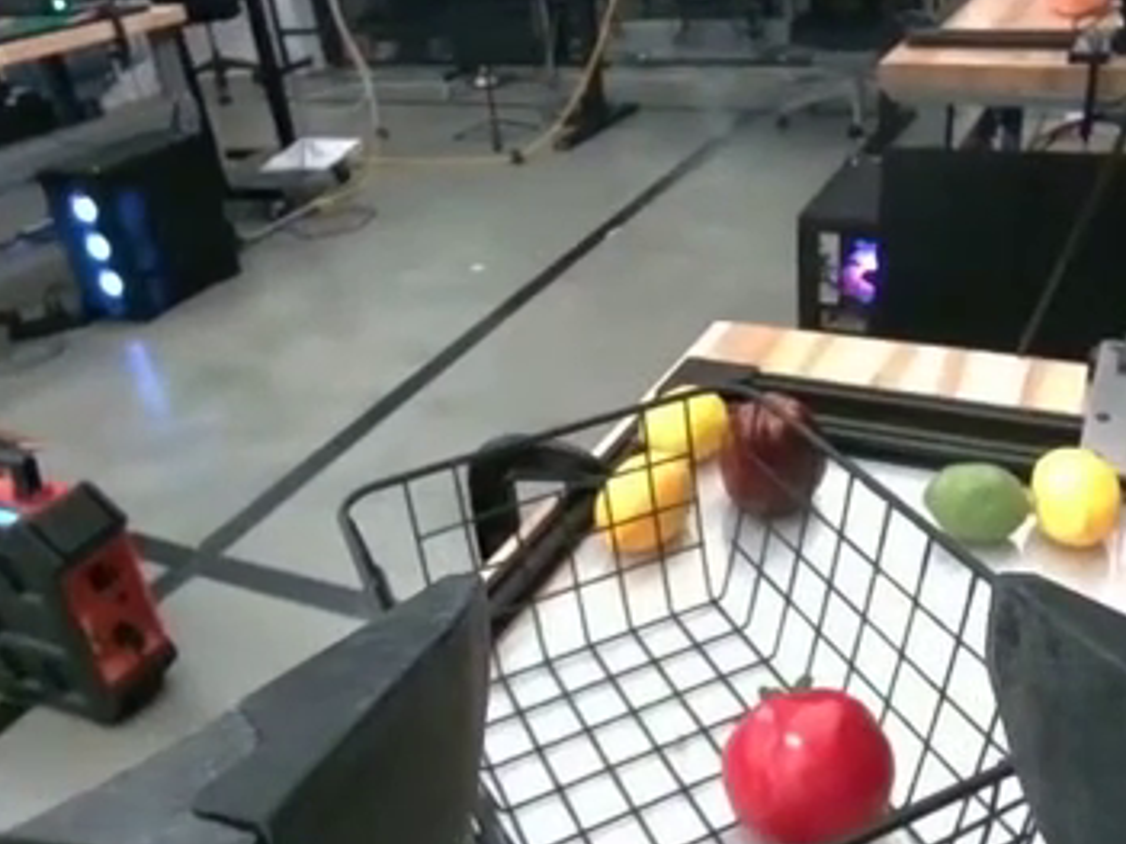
Which way should I push the computer tower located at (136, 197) to get it farther from the round green pebbled fruit located at (976, 499): left or right, from the camera's view?

left

If both were the same real size, which would look bigger in the photo: the round yellow fruit located at (1076, 489) or the computer tower?

the round yellow fruit

To crop this photo so the round yellow fruit located at (1076, 489) is cut out but the computer tower stays in, which side should be trimmed: left or right?

right

Would someone be mistaken to describe the computer tower as smaller than the round yellow fruit located at (1076, 489)?

yes

Suppose scene points in front of the lens get negative z values. Which object's z is the minimum of the two, the round yellow fruit located at (1076, 489) or the computer tower?

the computer tower

Held up at the same distance, which would hide a larger area of the wall behind it, the computer tower or the round yellow fruit located at (1076, 489)?

the computer tower

